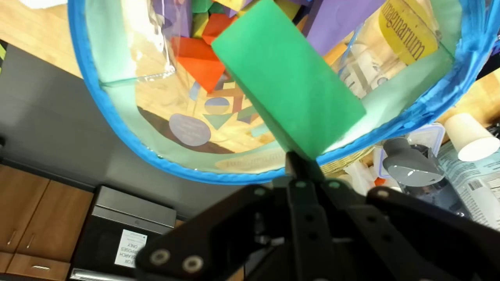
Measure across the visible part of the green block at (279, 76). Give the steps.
Physical size ≈ 7.8 cm
Edge pixels: (233, 23), (335, 140)
Size in pixels = √((335 − 233)² + (140 − 23)²) = 155 px
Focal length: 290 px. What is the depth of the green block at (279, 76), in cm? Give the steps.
Depth = focal length × physical size ÷ size in pixels = 290 × 7.8 ÷ 155 = 14.6 cm
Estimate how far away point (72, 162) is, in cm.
217.6
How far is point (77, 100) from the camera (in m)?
1.72
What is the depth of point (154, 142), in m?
0.31
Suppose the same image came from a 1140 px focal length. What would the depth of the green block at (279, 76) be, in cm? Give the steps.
Depth = focal length × physical size ÷ size in pixels = 1140 × 7.8 ÷ 155 = 57.4 cm
